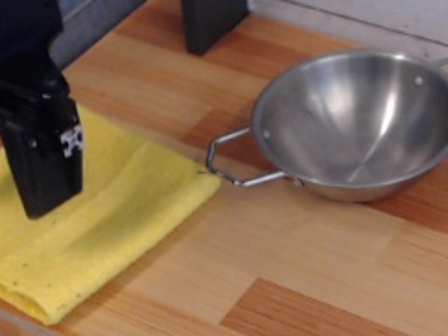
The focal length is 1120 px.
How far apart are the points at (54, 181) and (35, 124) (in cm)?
3.7
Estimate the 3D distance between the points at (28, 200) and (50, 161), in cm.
1.8
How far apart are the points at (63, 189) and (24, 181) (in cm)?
2.2
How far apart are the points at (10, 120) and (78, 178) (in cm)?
4.6
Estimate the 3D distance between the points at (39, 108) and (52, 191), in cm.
4.6
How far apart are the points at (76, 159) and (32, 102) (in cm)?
3.7
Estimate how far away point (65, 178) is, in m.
0.466
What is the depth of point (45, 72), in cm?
42.6
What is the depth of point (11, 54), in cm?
43.7
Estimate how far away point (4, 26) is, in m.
0.434
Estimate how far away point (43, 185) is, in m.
0.448
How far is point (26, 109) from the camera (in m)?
0.432
